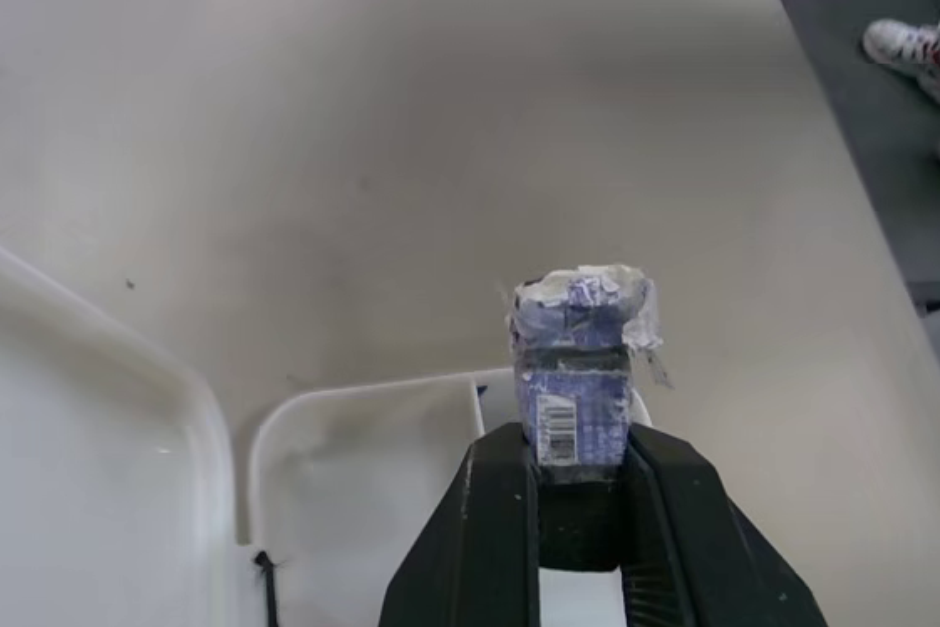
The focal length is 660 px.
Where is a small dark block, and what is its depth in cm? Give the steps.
Location: (575, 391)
Endpoints: (577, 269), (599, 476)
Span in the image = √((599 - 577)² + (476 - 269)²) = 208 px
Physical span ≈ 2.8 cm
Distance from the camera = focal length × physical span / span in the image = 660 × 2.8 / 208 = 8.9 cm
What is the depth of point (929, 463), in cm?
18.3
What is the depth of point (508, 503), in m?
0.072
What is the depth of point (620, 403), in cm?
8.8
